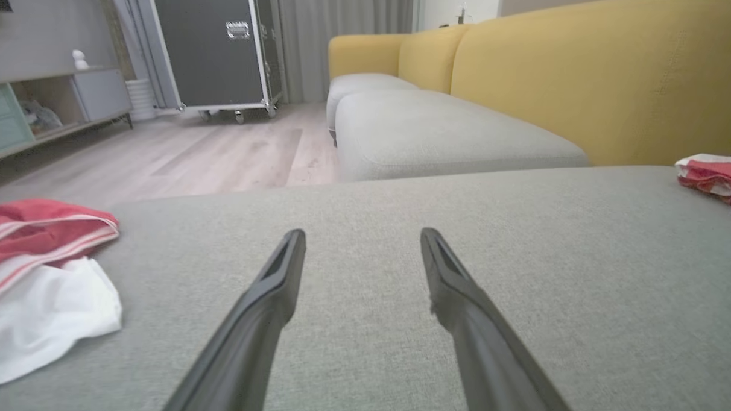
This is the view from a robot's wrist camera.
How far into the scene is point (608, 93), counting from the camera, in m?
Estimated at 0.683 m.
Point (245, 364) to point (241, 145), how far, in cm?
About 210.5 cm apart.
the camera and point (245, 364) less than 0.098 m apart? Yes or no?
yes
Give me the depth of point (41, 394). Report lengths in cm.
Roughly 15.5 cm.
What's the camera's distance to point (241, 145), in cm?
I'd say 195.9 cm.
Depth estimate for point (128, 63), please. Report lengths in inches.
The depth is 102.5 in.
